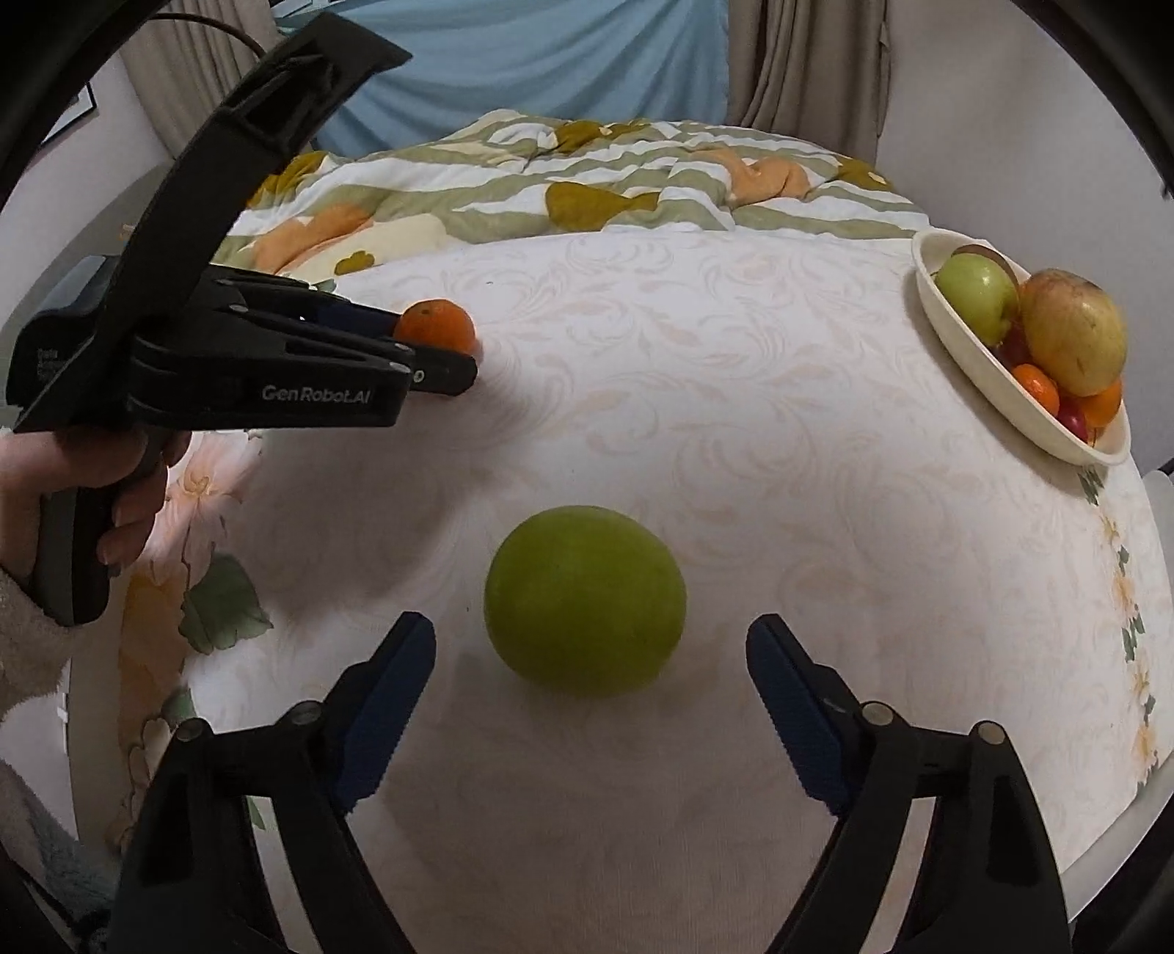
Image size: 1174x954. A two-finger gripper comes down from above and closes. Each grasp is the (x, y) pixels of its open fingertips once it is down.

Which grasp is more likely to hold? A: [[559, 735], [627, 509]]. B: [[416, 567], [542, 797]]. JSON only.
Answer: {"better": "A", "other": "misses"}

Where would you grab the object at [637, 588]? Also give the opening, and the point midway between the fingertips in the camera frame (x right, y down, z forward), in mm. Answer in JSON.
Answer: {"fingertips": [[467, 648], [712, 578]], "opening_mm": 72, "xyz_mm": [0, 32, 122]}

